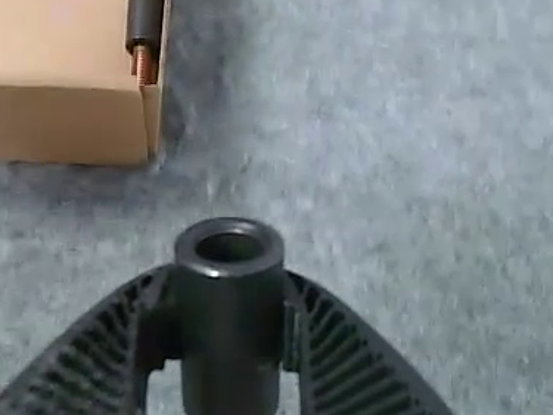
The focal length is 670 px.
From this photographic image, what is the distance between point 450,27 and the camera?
377mm

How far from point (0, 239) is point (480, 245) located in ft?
0.733

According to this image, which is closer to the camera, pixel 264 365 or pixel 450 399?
pixel 264 365

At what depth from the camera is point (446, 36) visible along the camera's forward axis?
1.226ft

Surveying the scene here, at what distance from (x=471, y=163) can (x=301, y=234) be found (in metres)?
0.097

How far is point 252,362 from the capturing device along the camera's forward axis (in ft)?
0.413

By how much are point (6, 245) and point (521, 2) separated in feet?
1.012

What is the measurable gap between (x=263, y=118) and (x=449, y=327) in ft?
0.444

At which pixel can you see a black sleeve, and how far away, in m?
(229, 347), 0.123 m

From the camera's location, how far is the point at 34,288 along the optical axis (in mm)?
295

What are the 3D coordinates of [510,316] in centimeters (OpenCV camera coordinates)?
(10.8, 5.0, 31.2)

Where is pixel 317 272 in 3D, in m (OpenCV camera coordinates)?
(0.019, 0.030, 0.311)

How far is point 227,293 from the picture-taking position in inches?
4.61

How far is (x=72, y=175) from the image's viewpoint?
31.8 cm

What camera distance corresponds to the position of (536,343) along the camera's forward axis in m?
0.308

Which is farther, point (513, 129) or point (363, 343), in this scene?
point (513, 129)

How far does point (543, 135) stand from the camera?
1.158 feet

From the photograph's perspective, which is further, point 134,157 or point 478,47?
point 478,47
